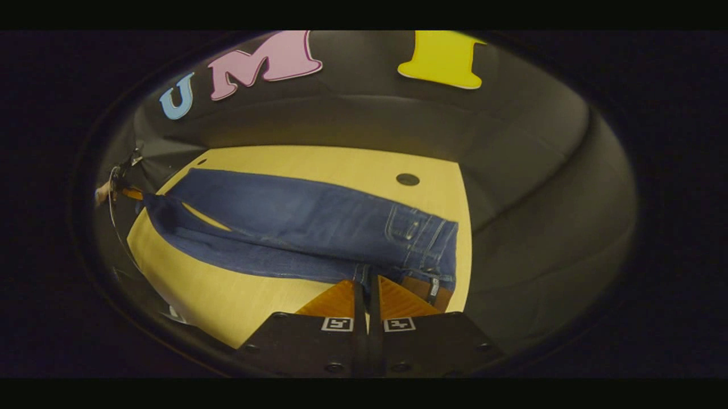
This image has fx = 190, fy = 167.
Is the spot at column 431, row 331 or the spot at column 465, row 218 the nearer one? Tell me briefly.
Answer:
The spot at column 431, row 331 is in front.
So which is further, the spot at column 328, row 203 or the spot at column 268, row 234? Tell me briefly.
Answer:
The spot at column 328, row 203, by depth.
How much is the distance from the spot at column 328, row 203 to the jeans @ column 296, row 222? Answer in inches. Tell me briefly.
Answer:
About 3in, straight-line.
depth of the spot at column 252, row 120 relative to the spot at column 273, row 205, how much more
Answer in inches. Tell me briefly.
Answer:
About 4in further away.
